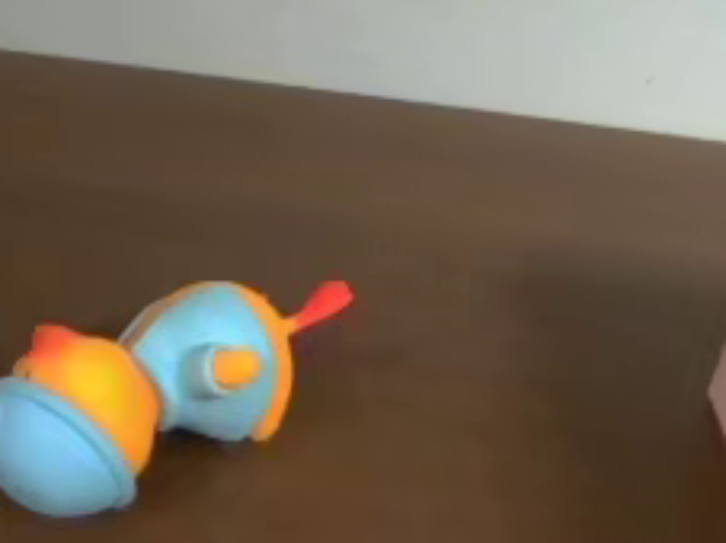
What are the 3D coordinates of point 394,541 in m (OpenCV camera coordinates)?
(0.010, 0.085, 0.333)

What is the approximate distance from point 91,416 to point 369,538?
0.10 metres

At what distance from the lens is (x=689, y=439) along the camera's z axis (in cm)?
38.9

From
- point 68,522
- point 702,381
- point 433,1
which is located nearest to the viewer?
point 68,522

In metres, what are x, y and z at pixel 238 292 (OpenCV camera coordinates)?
(-0.042, 0.007, 0.349)

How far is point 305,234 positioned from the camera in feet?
1.59

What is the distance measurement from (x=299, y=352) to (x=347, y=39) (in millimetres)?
265

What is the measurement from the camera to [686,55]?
602 mm

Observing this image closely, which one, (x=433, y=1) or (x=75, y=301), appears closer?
(x=75, y=301)

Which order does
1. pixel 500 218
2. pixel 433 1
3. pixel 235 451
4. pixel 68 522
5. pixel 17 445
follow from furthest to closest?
pixel 433 1 > pixel 500 218 > pixel 235 451 > pixel 68 522 > pixel 17 445

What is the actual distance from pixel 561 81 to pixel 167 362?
0.36 meters

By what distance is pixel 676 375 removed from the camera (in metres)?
0.42

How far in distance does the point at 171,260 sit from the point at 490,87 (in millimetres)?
255

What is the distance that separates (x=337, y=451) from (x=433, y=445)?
35 mm

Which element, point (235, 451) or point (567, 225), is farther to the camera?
point (567, 225)

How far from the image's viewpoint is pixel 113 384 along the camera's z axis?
12.42 inches

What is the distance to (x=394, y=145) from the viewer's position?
57.4 cm

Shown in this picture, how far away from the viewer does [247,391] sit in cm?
33.8

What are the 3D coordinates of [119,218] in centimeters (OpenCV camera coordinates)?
(-11.2, -2.5, 47.7)

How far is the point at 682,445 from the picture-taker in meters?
0.39

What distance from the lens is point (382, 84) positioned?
625mm

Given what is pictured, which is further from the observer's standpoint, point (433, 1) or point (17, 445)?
point (433, 1)

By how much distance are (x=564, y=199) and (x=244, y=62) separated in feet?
0.70
